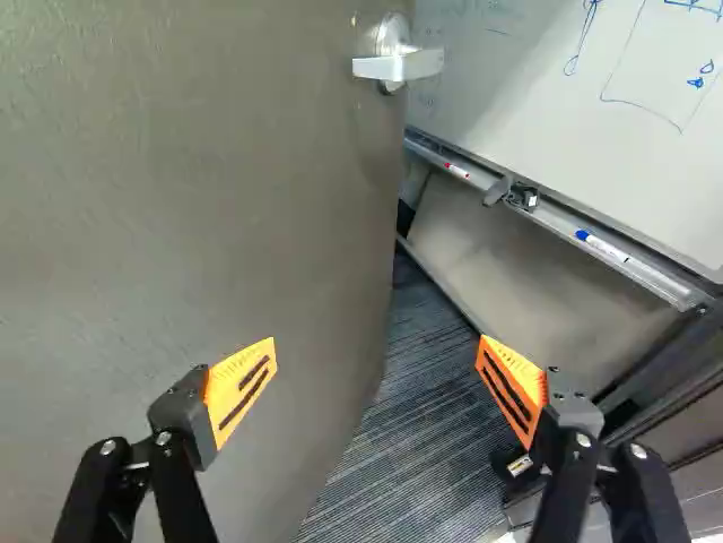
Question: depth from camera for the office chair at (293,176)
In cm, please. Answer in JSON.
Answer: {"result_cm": null}

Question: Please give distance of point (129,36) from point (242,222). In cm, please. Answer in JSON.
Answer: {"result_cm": 14}

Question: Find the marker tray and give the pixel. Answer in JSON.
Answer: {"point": [554, 221]}

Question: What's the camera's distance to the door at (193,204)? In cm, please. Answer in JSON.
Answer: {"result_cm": 21}

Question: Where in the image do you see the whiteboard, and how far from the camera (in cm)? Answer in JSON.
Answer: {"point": [520, 92], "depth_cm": 71}

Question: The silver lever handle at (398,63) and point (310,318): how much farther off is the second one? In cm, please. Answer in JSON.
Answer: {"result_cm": 12}

